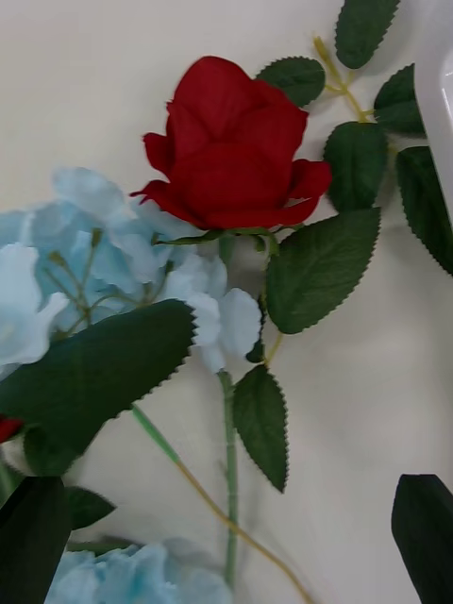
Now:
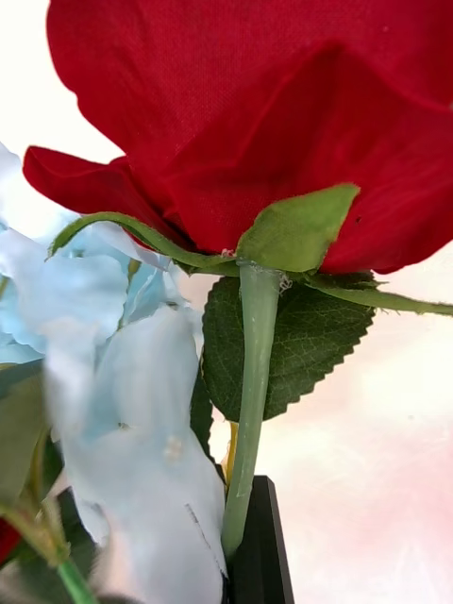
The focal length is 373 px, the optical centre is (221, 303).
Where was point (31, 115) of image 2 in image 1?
[70, 128]
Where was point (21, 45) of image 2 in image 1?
[70, 81]
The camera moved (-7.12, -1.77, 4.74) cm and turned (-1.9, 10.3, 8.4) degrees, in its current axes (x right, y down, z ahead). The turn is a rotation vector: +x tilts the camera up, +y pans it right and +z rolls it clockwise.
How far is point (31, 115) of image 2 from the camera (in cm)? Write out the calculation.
In image 1: (70, 128)
Lens distortion: small
Without the rotation = (70, 128) rotated by (1.9, -10.3, -8.4) degrees = (-48, 126)
Parallax in x = -48 − 31 = -79 px
Pixels from centre = -48 − 221 = -269 px
Depth = (focal length × move right − pixels from centre × move ahead) / parallax = (373 × (-7.12) − (-269) × 4.74) / (-79) = (-2655.76 − (-1275.06)) / (-79) = -1380.7 / (-79) = 17.5 cm
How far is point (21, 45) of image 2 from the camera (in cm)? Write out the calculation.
In image 1: (70, 81)
Lens distortion: small
Without the rotation = (70, 81) rotated by (1.9, -10.3, -8.4) degrees = (-57, 72)
Parallax in x = -57 − 21 = -78 px
Pixels from centre = -57 − 221 = -278 px
Depth = (focal length × move right − pixels from centre × move ahead) / parallax = (373 × (-7.12) − (-278) × 4.74) / (-78) = (-2655.76 − (-1317.72)) / (-78) = -1338.04 / (-78) = 17.2 cm
